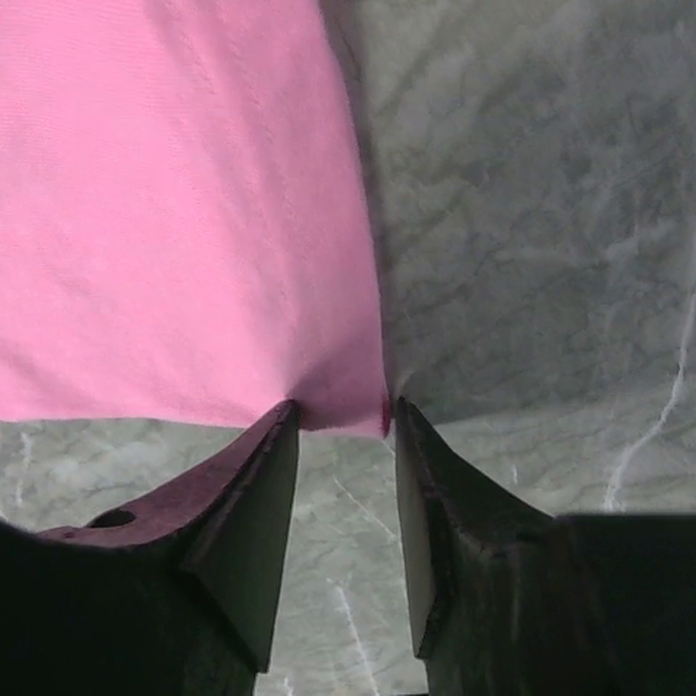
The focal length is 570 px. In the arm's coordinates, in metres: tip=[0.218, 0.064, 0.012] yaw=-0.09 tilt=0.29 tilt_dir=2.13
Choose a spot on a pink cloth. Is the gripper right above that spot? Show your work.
Pink cloth: pixel (129, 232)
Going straight down, the gripper lands at: (347, 410)
Gap right in the picture ~ -0.049 m
Gap up in the picture ~ 0.048 m
Picture right, in the arm's axes = (cos(yaw), sin(yaw)) = (cos(-0.09), sin(-0.09)) = (0.996, -0.090)
Picture up, in the arm's axes = (-sin(yaw), cos(yaw)) = (0.090, 0.996)
Move = gap right * picture right + gap up * picture up = -0.049 * (0.996, -0.090) + 0.048 * (0.090, 0.996) = (-0.044, 0.052) m
New position = tip + move = (0.218, 0.064) + (-0.044, 0.052) = (0.174, 0.116) m
Length of the move = sqrt((-0.044)**2 + 0.052**2) = 0.068 m
Lined up (within 0.02 m)? 0.068 >= 0.02, so no
